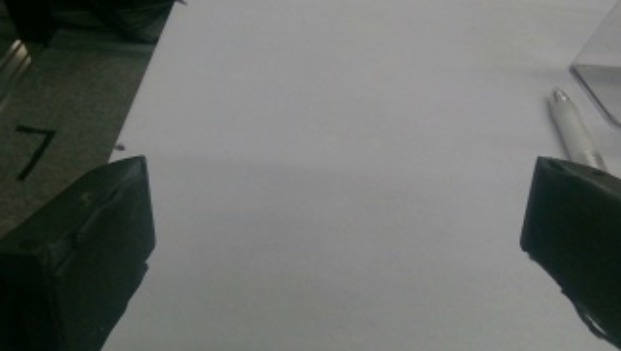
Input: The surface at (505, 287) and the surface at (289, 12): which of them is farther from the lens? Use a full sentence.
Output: Comparing how far the surface at (505, 287) and the surface at (289, 12) are from the camera, the farther is the surface at (289, 12).
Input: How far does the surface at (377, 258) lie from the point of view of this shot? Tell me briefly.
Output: The scene depth at the surface at (377, 258) is 15.9 centimeters.
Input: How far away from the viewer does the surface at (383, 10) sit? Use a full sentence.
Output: The range from the camera to the surface at (383, 10) is 28.2 centimeters.
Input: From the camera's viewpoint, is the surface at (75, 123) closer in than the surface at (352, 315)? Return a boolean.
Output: False
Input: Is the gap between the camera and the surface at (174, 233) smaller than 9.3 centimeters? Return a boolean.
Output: False
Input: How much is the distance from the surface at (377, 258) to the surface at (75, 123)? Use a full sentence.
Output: The 3D distance between the surface at (377, 258) and the surface at (75, 123) comes to 112.2 centimeters.
